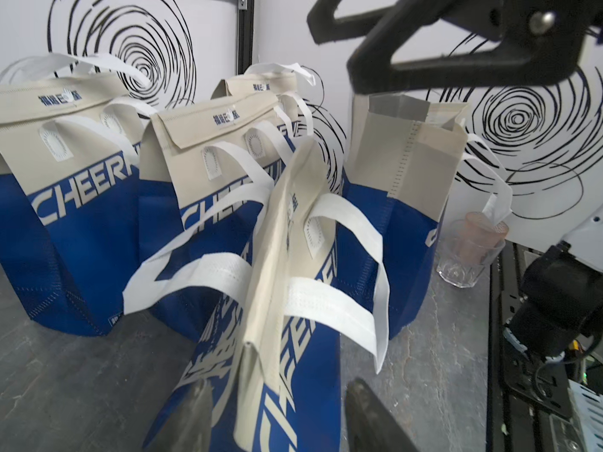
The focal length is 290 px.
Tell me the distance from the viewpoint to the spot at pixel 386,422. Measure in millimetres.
74 millimetres
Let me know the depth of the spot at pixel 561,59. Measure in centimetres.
11.2 centimetres
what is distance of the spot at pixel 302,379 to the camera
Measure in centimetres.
21.1 centimetres
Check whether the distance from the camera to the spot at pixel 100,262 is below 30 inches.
yes
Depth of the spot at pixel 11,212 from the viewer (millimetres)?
279 millimetres
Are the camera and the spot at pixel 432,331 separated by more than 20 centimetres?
yes
